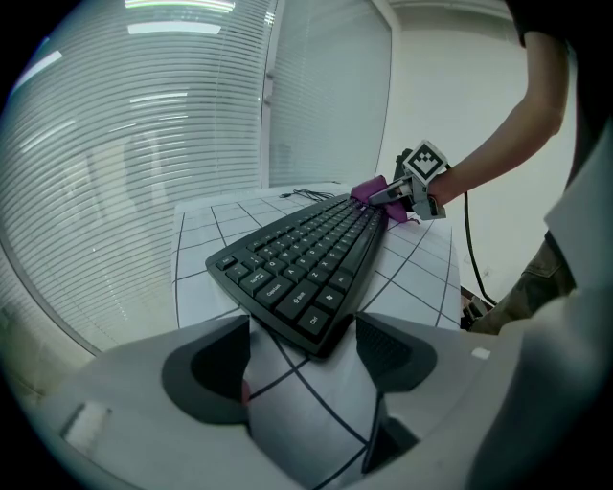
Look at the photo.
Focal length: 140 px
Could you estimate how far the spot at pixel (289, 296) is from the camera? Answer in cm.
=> Estimated at 11.0 cm.
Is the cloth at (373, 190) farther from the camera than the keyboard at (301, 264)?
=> Yep.
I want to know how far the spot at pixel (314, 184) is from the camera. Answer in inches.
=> It's about 25.9 in away.
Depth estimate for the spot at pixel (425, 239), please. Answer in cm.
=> It's 27.6 cm away.
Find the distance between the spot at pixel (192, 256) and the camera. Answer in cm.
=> It's roughly 16.5 cm from the lens.
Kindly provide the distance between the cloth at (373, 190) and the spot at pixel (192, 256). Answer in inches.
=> Straight line: 15.4 in.
